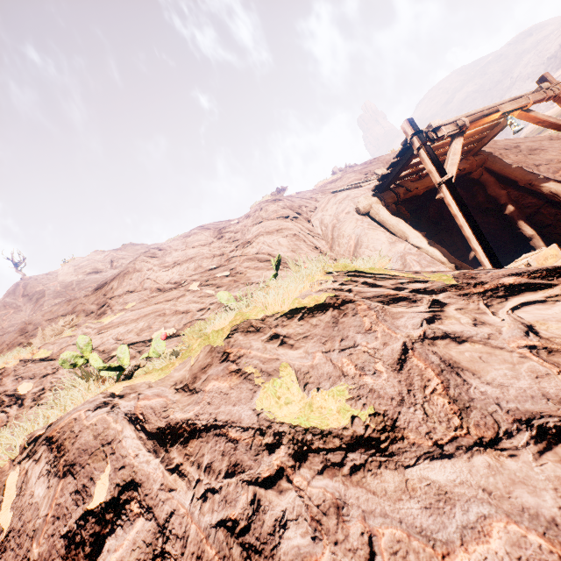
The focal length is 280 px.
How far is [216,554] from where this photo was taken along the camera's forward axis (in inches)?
34.8

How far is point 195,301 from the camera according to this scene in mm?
6023

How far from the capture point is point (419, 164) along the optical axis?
7953 mm

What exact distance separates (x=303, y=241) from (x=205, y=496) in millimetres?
7445

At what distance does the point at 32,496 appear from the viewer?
1.34 m

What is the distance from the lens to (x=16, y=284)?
29.2 m

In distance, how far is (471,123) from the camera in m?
6.31

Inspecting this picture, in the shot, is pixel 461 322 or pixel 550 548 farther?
pixel 461 322

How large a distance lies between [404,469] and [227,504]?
2.02 feet

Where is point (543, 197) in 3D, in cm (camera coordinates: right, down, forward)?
(800, -252, 852)

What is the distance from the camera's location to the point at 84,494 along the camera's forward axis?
118cm

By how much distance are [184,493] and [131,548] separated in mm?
226

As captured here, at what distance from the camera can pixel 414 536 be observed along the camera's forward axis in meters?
0.75

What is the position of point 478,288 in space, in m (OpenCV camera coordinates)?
(1.17, 0.05, 1.67)

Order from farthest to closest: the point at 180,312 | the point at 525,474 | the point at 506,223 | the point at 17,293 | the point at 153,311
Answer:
the point at 17,293 > the point at 506,223 > the point at 153,311 > the point at 180,312 > the point at 525,474

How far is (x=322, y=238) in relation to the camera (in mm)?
8312

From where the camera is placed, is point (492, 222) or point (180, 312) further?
point (492, 222)

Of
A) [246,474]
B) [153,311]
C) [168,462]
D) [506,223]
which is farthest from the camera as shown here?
[506,223]

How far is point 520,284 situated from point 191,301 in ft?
18.6

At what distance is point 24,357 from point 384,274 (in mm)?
7796

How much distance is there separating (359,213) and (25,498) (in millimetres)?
8067

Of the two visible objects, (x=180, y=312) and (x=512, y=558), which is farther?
(x=180, y=312)

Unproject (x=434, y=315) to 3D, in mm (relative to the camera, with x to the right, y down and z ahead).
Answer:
(796, 179, 1451)
